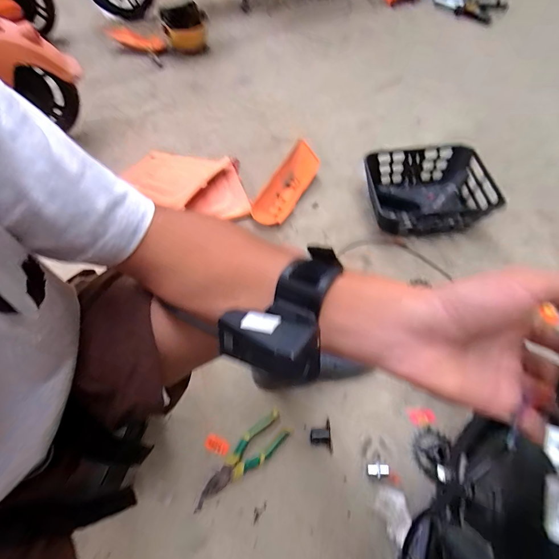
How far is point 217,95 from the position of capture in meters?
1.364

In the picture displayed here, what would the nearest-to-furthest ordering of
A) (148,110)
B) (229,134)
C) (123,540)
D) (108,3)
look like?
(123,540)
(229,134)
(148,110)
(108,3)

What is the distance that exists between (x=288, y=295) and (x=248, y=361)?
51 mm

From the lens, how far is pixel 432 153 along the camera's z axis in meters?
0.944

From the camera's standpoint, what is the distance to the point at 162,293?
272mm

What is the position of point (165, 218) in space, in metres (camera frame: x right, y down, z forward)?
(-0.100, -0.053, 0.279)

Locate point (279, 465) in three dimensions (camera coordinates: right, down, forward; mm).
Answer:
(-1, 360, 613)

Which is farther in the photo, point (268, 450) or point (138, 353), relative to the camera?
point (268, 450)

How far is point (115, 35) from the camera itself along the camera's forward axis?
173.2 centimetres

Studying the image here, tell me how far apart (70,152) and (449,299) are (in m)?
0.273

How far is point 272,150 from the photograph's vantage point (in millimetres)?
1092

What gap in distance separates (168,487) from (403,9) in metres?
2.466

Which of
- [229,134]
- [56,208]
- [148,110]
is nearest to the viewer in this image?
[56,208]

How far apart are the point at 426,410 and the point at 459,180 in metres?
0.661

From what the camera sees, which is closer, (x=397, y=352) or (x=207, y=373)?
(x=397, y=352)

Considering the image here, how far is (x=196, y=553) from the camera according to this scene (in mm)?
557

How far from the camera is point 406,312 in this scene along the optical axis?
18.8cm

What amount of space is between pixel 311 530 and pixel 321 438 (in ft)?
0.488

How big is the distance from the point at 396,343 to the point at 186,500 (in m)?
0.613

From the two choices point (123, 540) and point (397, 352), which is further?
point (123, 540)

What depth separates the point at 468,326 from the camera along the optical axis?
0.178m

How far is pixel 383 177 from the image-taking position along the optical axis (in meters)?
0.991

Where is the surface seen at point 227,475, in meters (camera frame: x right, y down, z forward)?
(-0.098, 0.372, 0.604)
